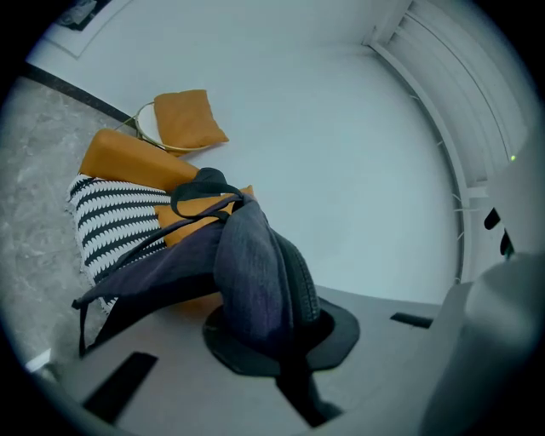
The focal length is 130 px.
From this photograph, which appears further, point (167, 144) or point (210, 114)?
point (210, 114)

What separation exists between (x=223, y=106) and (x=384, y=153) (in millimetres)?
1306

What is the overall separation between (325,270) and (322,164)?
0.720 metres

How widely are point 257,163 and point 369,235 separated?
932mm

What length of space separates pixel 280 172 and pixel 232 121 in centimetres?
53.6

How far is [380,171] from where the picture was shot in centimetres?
77.4

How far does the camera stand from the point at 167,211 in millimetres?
490

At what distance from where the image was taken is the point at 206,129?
66.1cm

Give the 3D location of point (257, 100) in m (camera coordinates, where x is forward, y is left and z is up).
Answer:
(0.769, 0.120, 0.882)

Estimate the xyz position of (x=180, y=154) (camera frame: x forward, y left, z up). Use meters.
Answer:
(0.626, 0.552, 0.372)

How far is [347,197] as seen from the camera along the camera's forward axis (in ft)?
2.608

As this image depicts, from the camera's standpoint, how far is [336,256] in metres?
0.813

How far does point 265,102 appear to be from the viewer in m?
0.770

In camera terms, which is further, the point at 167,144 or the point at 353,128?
the point at 353,128

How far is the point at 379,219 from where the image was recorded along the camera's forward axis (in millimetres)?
793

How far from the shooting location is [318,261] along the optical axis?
2.684ft
